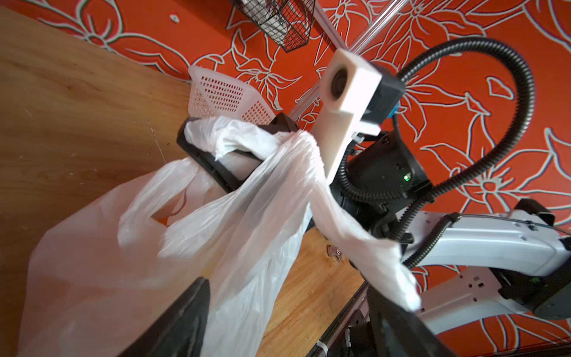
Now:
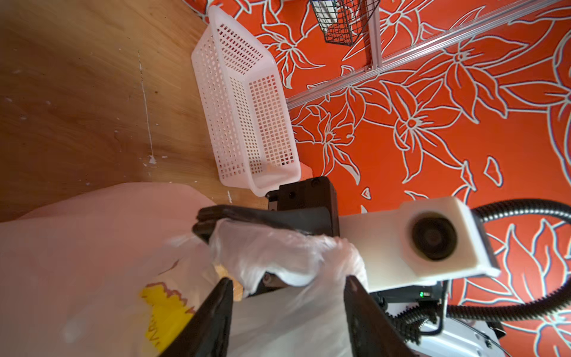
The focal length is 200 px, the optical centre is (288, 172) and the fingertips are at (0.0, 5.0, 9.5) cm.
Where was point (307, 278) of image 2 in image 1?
[267, 147]
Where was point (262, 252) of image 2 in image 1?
[220, 128]
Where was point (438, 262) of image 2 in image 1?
[341, 95]
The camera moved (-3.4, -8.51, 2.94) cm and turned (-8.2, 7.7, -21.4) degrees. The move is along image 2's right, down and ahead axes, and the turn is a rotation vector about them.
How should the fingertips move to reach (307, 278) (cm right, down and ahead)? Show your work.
Match in image 1: (267, 147)
Lens distortion: small
With the camera's turn undone = (267, 147) rotated by (8.2, -7.7, 21.4) degrees = (255, 106)
Disparity in y = 106 - 278 = -172 px
Pixels from centre = 106 - 172 = -66 px
Depth = (focal length * move down - pixels from centre * move ahead) / disparity = (200 * (-8.51) - (-66) * 2.94) / (-172) = (-1702 - (-194.04)) / (-172) = -1507.96 / (-172) = 8.8 cm
Right of the camera: about 0.8 cm
Down from the camera: about 4.3 cm
Offset = (right, down, depth) - fingertips = (0.8, 4.3, 8.8) - (0.0, 5.0, 9.5) = (0.8, -0.7, -0.7) cm
Between the fingers? yes
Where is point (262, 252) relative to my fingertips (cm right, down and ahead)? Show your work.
Match in image 1: (220, 128)
Lens distortion: small
With the camera's turn undone = (220, 128) rotated by (8.2, -7.7, 21.4) degrees = (214, 64)
Disparity in y = 64 - 252 = -188 px
Pixels from centre = 64 - 172 = -108 px
Depth = (focal length * move down - pixels from centre * move ahead) / disparity = (200 * (-8.51) - (-108) * 2.94) / (-188) = (-1702 - (-317.52)) / (-188) = -1384.48 / (-188) = 7.4 cm
Right of the camera: about -1.0 cm
Down from the camera: about 2.7 cm
Offset = (right, down, depth) - fingertips = (-1.0, 2.7, 7.4) - (0.0, 5.0, 9.5) = (-1.0, -2.3, -2.1) cm
Between the fingers? no
